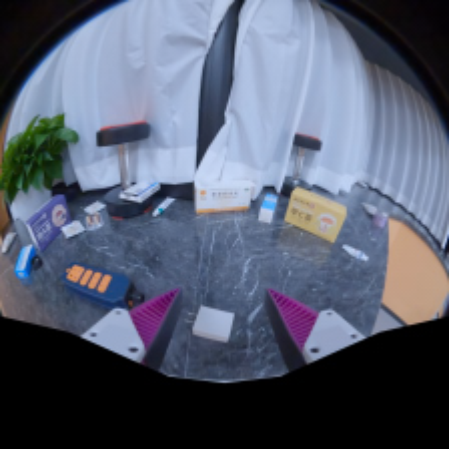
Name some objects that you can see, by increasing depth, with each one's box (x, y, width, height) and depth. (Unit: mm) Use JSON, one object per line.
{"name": "small white box", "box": [192, 307, 43, 36], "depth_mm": 219}
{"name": "blue orange power strip", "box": [62, 263, 70, 46], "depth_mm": 223}
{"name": "white tube", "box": [343, 245, 26, 16], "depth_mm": 397}
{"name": "yellow box", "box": [285, 188, 62, 55], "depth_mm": 443}
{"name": "small white box", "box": [120, 182, 40, 20], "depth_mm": 445}
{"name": "small white box", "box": [84, 200, 22, 14], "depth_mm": 487}
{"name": "blue white small box", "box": [259, 194, 20, 30], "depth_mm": 491}
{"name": "small white box", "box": [194, 180, 61, 34], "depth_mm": 509}
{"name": "white tube", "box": [152, 198, 22, 18], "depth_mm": 513}

